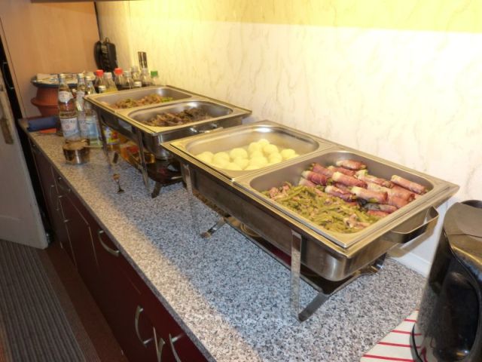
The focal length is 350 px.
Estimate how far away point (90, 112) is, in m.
1.54
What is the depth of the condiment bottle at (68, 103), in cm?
161.1
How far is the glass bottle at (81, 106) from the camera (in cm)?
165.5
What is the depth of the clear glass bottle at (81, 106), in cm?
165.5
